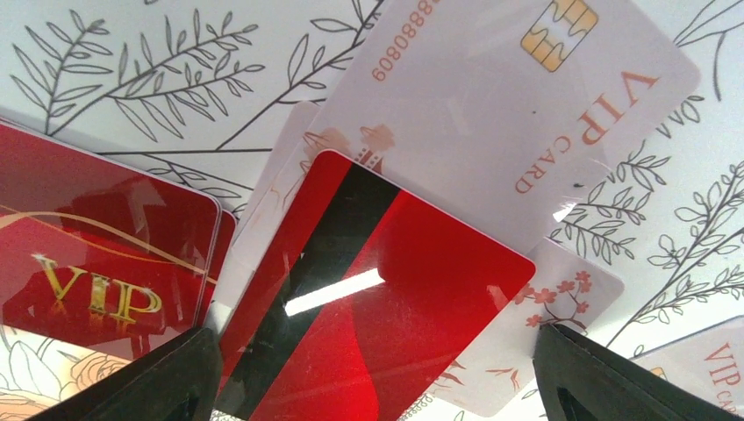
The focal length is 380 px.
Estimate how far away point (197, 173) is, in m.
0.08
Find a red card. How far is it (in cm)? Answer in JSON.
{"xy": [368, 306], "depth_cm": 9.1}
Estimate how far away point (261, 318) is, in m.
0.09
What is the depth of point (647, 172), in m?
0.08
